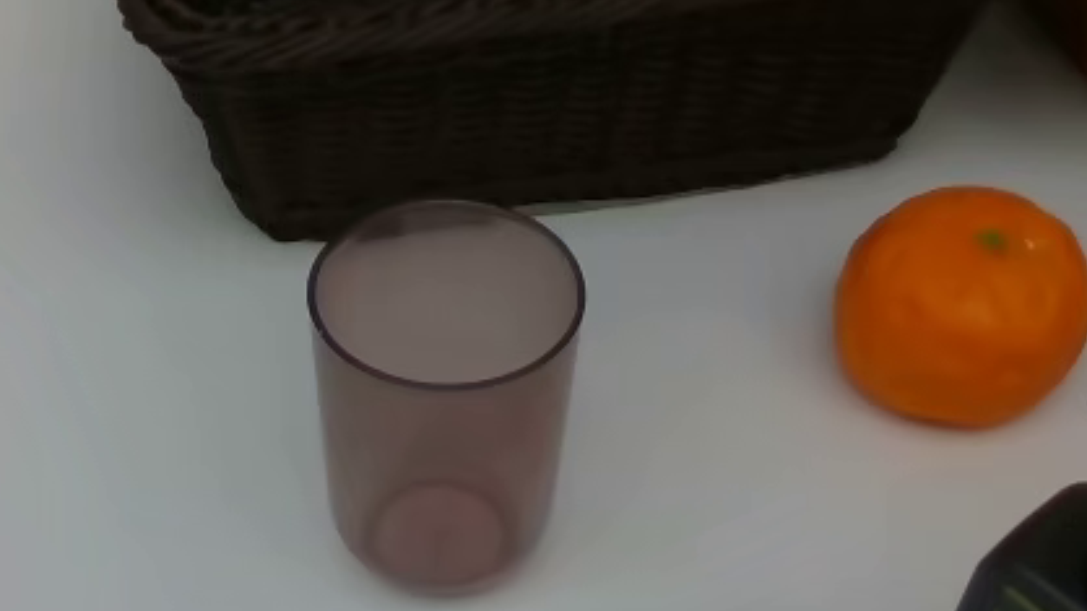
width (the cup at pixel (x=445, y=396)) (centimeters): 6.4
